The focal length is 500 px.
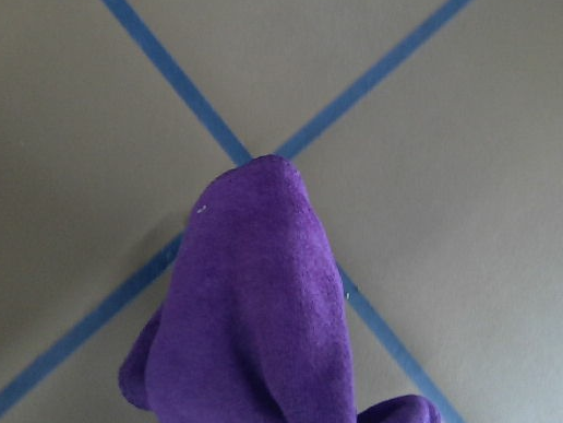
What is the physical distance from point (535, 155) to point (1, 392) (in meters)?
0.341

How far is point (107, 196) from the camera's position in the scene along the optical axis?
0.856ft

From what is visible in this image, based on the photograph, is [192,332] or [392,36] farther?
[392,36]

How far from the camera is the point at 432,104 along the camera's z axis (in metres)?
0.310

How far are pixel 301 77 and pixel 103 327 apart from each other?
0.173 meters

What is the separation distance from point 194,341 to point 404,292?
16.6 centimetres

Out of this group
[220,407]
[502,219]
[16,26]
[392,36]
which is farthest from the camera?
[502,219]

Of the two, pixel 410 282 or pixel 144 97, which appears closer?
pixel 144 97

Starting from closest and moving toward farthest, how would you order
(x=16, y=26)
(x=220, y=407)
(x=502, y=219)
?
(x=220, y=407) → (x=16, y=26) → (x=502, y=219)

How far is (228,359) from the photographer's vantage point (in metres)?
0.178

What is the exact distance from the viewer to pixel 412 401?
23.8cm

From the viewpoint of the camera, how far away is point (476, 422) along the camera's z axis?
0.326m

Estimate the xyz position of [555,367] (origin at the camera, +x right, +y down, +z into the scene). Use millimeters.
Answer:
(187, 107, 342)

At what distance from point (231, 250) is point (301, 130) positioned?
128mm

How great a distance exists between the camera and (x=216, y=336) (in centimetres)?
17.9

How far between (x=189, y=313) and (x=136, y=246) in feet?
0.308

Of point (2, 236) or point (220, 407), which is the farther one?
point (2, 236)

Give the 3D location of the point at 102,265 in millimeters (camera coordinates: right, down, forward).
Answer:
(-93, 28, 261)

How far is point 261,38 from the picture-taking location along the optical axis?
28.0 centimetres

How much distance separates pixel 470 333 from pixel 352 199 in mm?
120

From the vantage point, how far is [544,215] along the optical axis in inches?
13.24

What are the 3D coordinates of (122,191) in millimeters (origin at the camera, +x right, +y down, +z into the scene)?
(-82, -10, 263)

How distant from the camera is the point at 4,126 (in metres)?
0.247
